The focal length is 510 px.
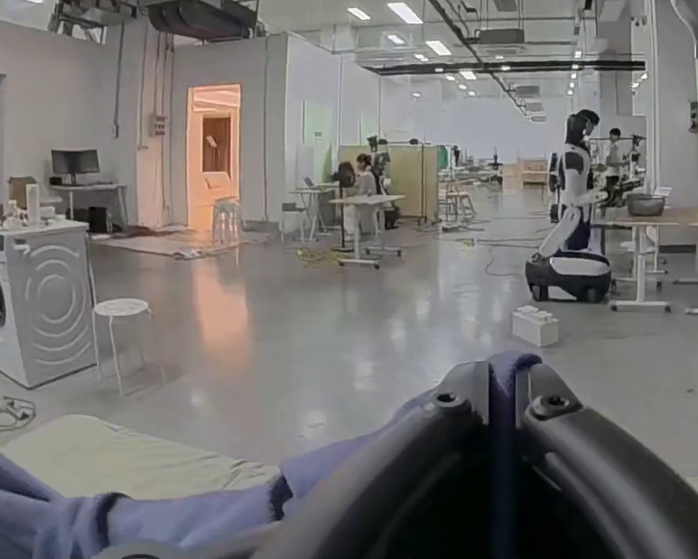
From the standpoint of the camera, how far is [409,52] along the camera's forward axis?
280.43 inches

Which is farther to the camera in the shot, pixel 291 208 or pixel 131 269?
pixel 291 208

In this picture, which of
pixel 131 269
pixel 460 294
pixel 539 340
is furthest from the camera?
pixel 131 269

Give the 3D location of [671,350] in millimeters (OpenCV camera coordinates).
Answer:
(1917, 536, 2729)

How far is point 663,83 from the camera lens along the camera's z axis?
4664mm

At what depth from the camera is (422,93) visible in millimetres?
7088

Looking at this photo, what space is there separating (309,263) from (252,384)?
10.577 feet

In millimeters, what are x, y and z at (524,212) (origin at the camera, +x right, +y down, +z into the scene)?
(2335, -865, 6553)

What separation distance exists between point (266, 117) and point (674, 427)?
6.65 metres

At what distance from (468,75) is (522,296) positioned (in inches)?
155.44

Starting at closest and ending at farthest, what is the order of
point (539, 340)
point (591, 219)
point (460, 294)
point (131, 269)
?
point (539, 340), point (591, 219), point (460, 294), point (131, 269)

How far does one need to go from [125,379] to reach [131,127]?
571.1cm

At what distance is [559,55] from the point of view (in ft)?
21.34

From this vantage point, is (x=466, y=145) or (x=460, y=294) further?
(x=466, y=145)

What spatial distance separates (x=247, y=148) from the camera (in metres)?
7.47

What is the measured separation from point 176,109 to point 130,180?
4.375 feet

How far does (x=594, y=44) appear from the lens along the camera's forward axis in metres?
6.08

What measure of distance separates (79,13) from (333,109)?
4350 mm

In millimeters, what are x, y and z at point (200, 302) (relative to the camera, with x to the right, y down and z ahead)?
(-1331, 247, 4570)

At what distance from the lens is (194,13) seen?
6.47 m

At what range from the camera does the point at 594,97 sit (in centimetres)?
614.0

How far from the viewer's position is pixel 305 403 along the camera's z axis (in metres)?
2.73

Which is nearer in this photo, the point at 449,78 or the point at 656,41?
the point at 656,41
